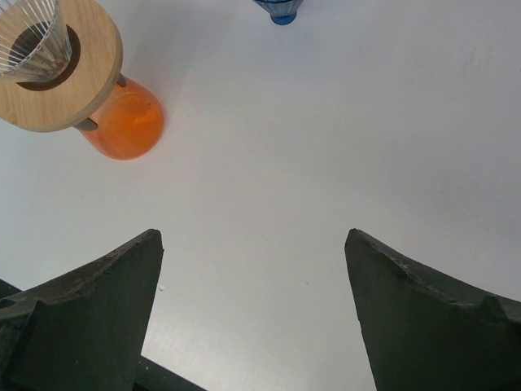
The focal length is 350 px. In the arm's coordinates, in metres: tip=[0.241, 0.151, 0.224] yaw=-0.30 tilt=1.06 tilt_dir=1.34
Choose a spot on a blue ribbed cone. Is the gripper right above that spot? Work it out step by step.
Blue ribbed cone: pixel (282, 18)
Going straight down, the gripper lands at: (282, 246)
Gap right in the picture ≈ 0.004 m
Gap up in the picture ≈ 0.262 m
Picture right, in the arm's axes = (cos(yaw), sin(yaw)) = (cos(-0.30), sin(-0.30)) = (0.955, -0.296)
Picture up, in the arm's axes = (-sin(yaw), cos(yaw)) = (0.296, 0.955)
Move = gap right × picture right + gap up × picture up = 0.004 × (0.955, -0.296) + 0.262 × (0.296, 0.955) = (0.081, 0.249) m
New position = tip + move = (0.241, 0.151) + (0.081, 0.249) = (0.322, 0.400) m
Distance to move = √(0.081² + 0.249²) = 0.262 m
Lined up (within 0.02 m)? 0.262 ≥ 0.02, so no
